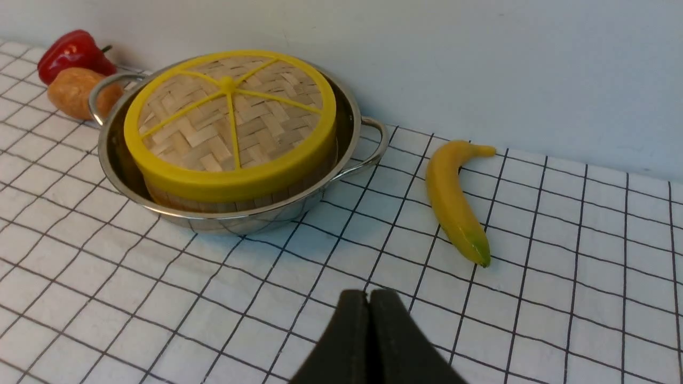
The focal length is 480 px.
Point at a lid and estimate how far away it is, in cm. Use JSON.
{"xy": [228, 129], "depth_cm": 48.1}
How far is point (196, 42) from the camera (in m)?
0.664
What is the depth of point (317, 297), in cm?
47.1
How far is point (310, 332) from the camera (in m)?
0.447
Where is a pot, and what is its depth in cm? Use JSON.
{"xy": [240, 223], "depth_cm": 47.4}
